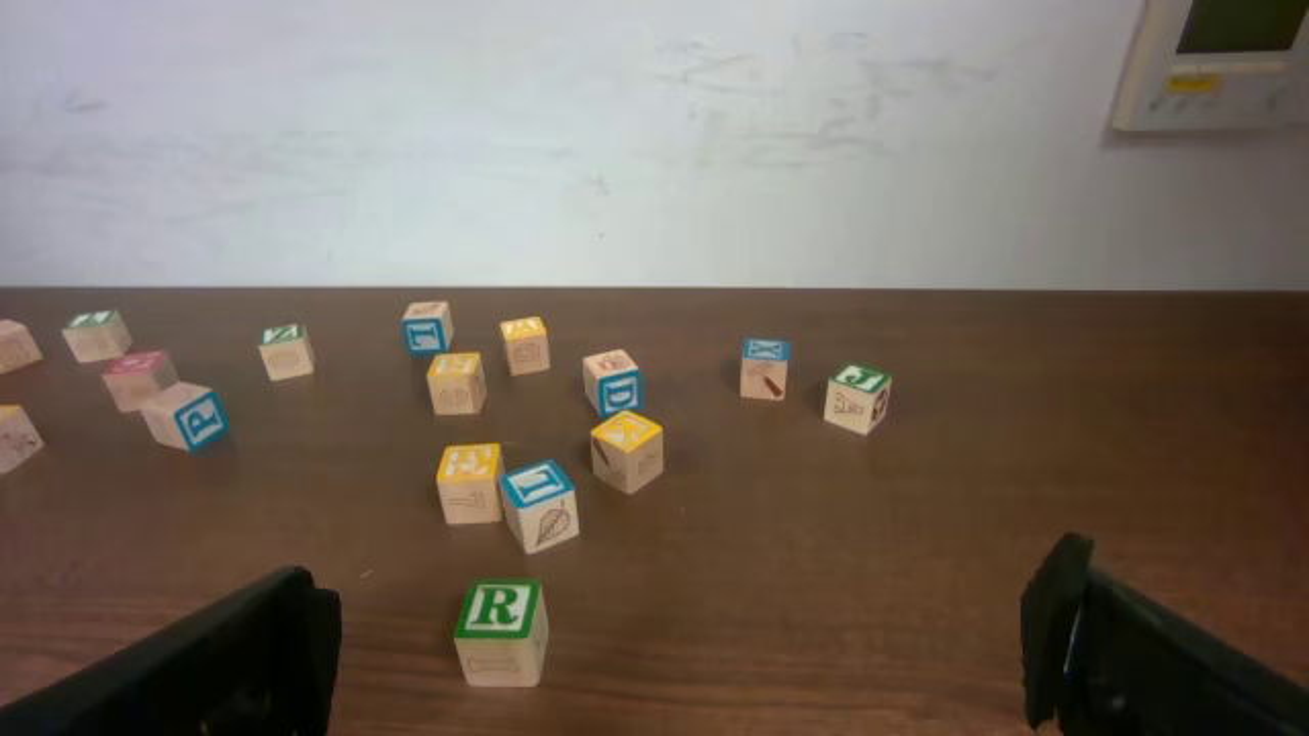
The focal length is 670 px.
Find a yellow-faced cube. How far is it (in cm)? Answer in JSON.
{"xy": [624, 438], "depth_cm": 37.0}
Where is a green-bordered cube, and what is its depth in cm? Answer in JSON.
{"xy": [502, 632], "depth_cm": 25.9}
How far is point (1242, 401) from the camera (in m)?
0.44
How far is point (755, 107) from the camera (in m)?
0.55
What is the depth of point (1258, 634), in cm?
28.5
